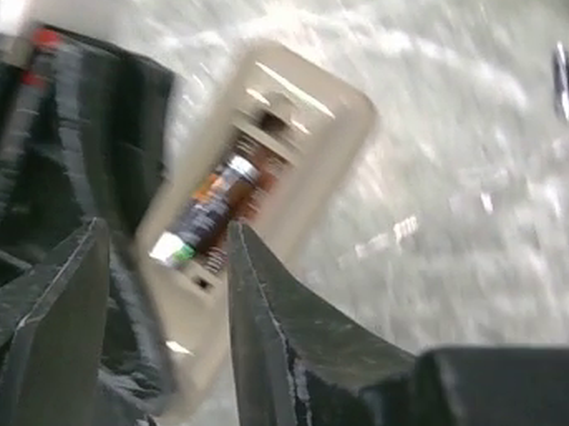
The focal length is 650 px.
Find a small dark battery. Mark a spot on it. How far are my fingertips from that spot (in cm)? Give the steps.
Where the fingertips would meet: pixel (164, 235), depth ≈ 14.9 cm
Small dark battery: pixel (564, 95), depth ≈ 41.3 cm
Ahead = object depth − fingertip depth = 41.3 − 14.9 = 26.4 cm
Right of the fingertips ≈ 24.6 cm
Down from the fingertips ≈ -5.6 cm
Straight-line distance = √(ahead² + right² + down²) = √(26.4² + 24.6² + (-5.6)²) = 36.5 cm
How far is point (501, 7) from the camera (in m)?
0.43
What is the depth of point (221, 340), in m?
0.21
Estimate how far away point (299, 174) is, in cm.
20.2
